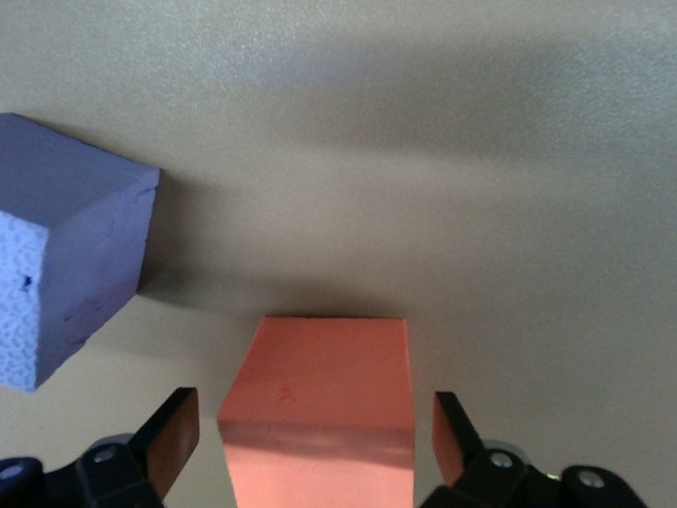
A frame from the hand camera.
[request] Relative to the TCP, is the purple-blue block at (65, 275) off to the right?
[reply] nope
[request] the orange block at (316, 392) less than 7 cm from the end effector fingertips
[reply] yep
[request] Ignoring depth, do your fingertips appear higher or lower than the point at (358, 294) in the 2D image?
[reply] lower
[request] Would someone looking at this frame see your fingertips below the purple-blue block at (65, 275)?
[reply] yep
